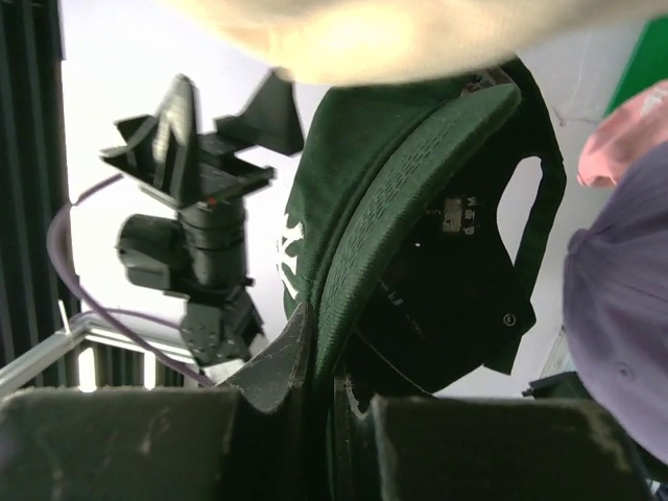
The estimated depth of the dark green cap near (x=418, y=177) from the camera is 0.10 m.
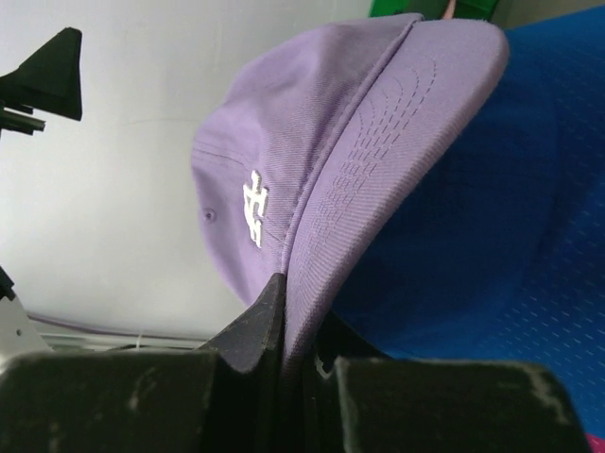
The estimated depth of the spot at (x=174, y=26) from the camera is 0.56 m.
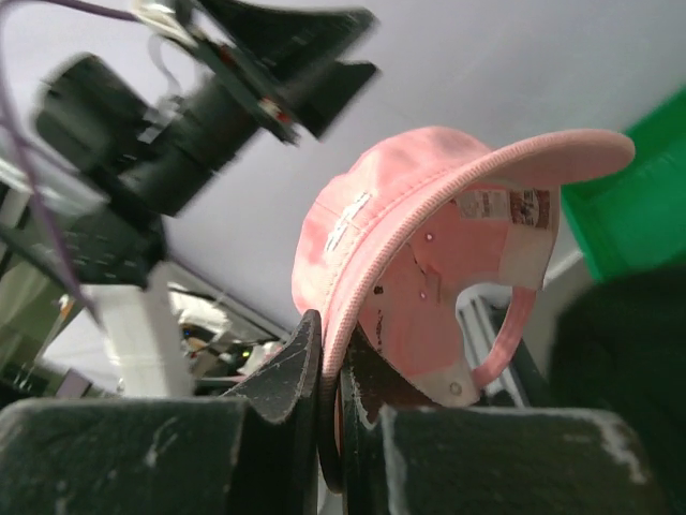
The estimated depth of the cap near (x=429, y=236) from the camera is 0.19 m.
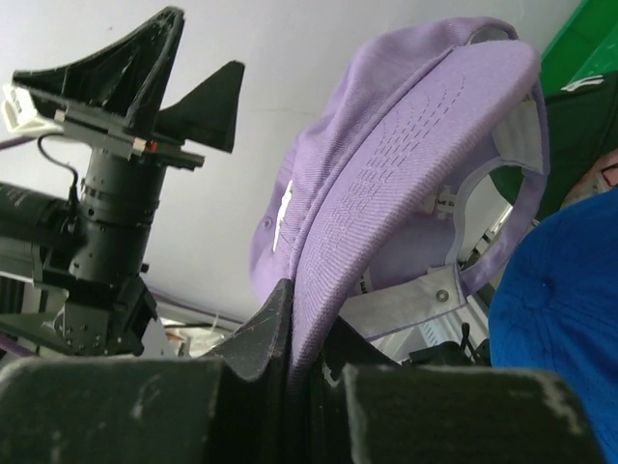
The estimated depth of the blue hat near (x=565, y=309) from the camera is 0.19 m.
